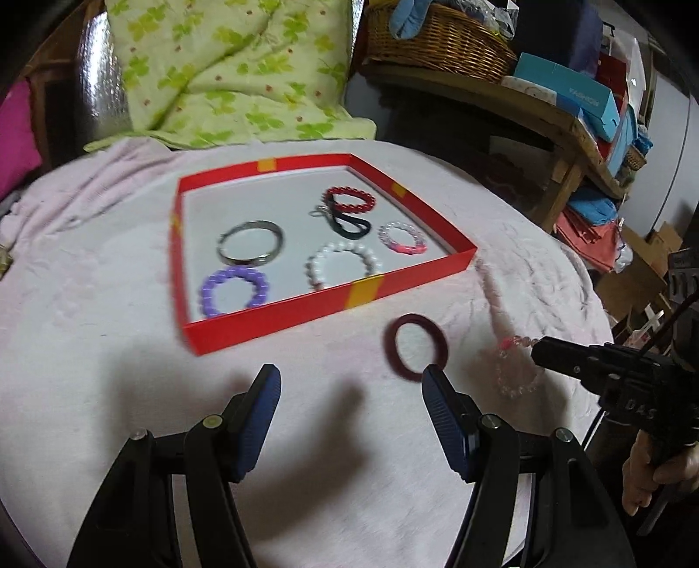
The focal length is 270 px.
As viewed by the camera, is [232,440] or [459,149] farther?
[459,149]

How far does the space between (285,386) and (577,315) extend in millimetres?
358

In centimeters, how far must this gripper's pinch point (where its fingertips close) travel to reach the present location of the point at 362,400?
3.8

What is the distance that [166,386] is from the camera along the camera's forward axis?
0.14 metres

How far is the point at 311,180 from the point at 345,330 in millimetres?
247

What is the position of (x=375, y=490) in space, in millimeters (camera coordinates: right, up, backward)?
(15, -105, -121)

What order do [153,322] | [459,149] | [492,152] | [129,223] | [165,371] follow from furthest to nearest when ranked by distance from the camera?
[459,149] > [492,152] > [129,223] > [153,322] > [165,371]

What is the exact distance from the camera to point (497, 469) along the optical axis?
0.05m

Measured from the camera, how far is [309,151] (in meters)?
0.48

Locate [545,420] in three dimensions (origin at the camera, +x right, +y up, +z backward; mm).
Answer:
(158, -97, -157)

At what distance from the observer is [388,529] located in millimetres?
106

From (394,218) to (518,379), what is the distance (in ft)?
0.72

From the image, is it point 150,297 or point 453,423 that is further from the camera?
point 150,297

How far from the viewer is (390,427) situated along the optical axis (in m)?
0.15

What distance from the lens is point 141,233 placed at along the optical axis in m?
0.24

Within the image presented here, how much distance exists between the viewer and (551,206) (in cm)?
50.8

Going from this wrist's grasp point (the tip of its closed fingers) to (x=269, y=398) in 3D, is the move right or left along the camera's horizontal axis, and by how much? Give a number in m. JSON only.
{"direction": "left", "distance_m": 0.032}

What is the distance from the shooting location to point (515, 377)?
0.586 feet

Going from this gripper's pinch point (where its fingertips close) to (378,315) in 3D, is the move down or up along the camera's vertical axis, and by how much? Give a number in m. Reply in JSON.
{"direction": "up", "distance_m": 0.023}

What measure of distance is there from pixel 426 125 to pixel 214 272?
1122 mm

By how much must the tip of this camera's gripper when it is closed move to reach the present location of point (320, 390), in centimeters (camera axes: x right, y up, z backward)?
(-1.7, -2.1, -2.6)

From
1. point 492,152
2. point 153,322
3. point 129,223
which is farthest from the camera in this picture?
point 492,152

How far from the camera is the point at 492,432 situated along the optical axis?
67 millimetres

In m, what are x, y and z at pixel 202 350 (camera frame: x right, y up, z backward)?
(-0.095, -0.033, -0.154)

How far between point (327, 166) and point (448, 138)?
69.7 centimetres

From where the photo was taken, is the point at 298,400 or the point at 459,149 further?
the point at 459,149

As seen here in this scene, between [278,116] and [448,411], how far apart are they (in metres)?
0.79
